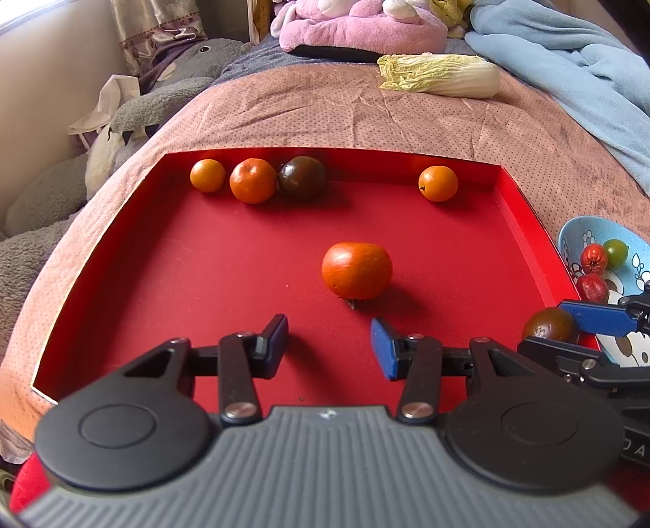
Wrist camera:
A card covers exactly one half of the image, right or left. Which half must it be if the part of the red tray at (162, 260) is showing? right
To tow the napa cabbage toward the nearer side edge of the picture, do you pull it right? yes
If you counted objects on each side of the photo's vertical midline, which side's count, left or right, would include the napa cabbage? right
